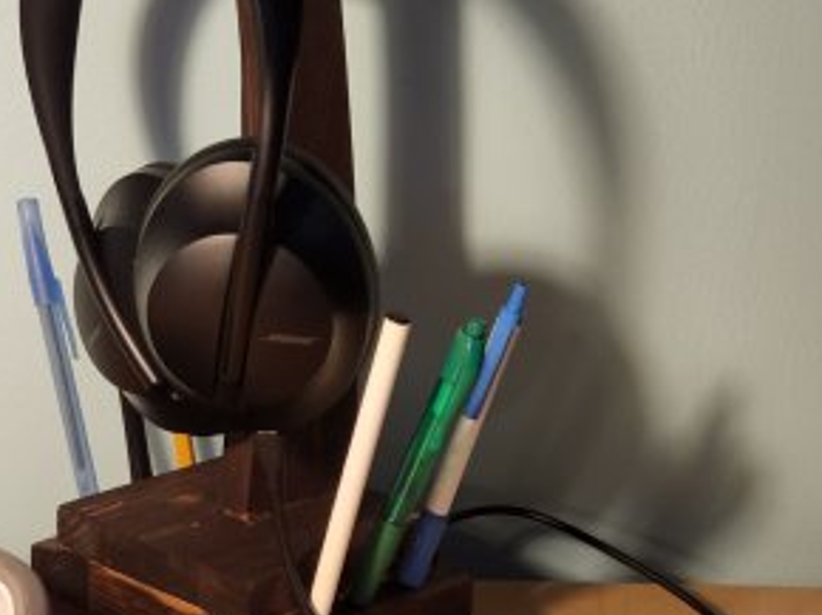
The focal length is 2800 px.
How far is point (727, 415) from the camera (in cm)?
104.8
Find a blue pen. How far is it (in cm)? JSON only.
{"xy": [460, 446], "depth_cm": 93.4}
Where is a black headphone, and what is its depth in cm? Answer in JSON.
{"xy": [219, 219], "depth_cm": 85.6}
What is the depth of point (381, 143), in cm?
101.0
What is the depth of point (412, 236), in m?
1.021
